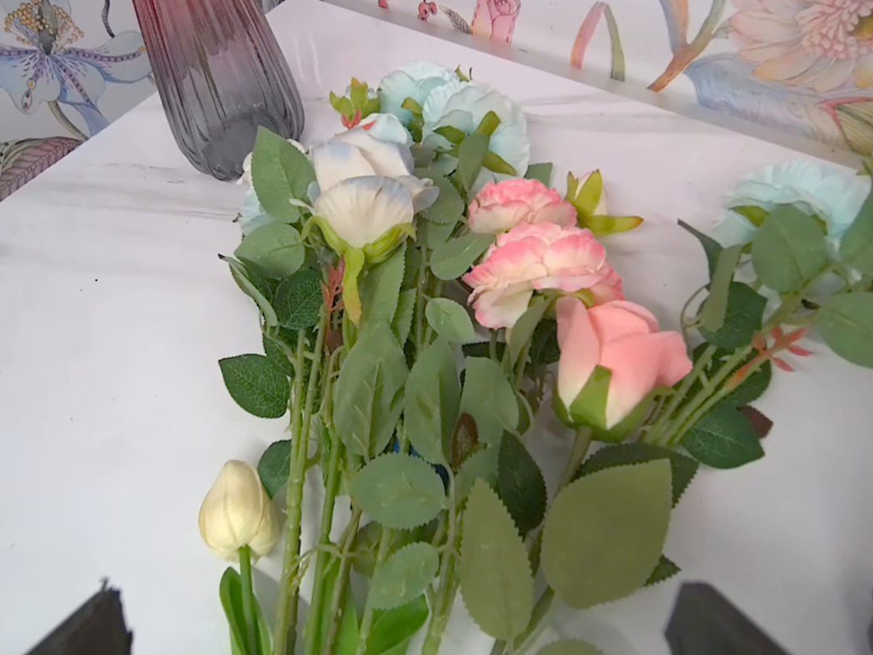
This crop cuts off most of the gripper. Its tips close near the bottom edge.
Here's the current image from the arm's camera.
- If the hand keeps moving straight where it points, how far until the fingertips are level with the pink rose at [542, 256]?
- Projected onto the approach axis, the distance from the fingertips to the pink rose at [542, 256] comes to 18.4 cm.
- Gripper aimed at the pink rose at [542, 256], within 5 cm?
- Nope
